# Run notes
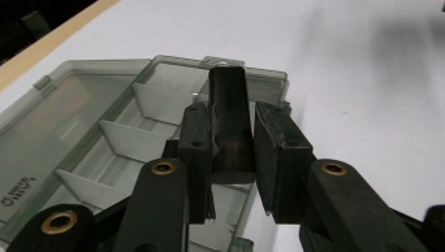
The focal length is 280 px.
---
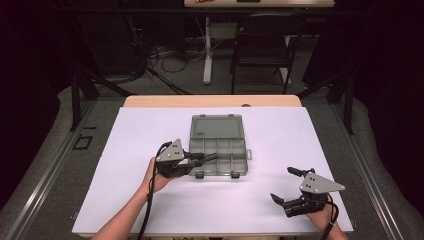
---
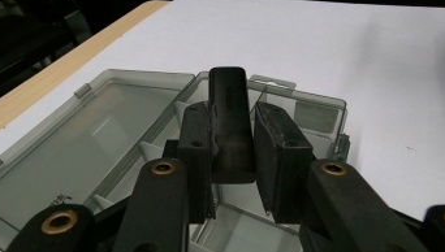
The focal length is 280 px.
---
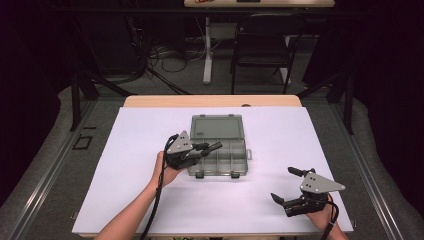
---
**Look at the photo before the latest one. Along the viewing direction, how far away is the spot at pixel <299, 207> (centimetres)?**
8.3 centimeters

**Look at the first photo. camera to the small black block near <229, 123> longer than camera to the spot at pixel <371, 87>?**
Nope

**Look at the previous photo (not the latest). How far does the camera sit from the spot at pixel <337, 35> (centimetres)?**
37.6 centimeters

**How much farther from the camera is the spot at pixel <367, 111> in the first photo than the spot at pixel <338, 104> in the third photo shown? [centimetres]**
4.8 centimeters

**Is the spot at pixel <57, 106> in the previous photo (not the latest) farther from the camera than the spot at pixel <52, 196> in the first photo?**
Yep

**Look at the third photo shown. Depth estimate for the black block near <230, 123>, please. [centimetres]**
10.3 centimeters

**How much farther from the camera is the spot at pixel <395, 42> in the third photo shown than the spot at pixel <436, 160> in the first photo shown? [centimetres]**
12.8 centimeters

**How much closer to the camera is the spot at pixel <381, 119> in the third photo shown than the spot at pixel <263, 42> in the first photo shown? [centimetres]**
10.3 centimeters

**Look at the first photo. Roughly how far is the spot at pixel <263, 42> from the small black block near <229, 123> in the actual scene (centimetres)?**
28.7 centimeters

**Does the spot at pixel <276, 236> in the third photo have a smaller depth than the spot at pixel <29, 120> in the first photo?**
Yep

